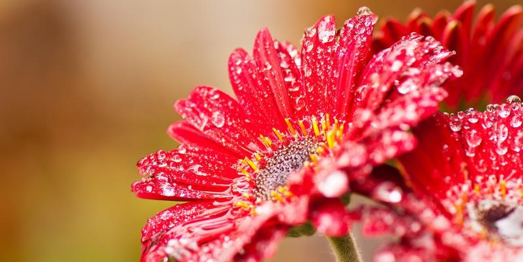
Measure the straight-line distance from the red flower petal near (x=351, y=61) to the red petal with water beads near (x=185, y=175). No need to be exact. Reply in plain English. They're about 39 mm apart.
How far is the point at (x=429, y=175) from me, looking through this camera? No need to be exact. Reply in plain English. I'd say 135 mm.
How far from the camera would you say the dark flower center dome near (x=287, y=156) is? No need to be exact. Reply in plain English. About 175 mm from the camera.
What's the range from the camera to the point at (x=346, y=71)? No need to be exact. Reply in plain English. Around 155 mm.
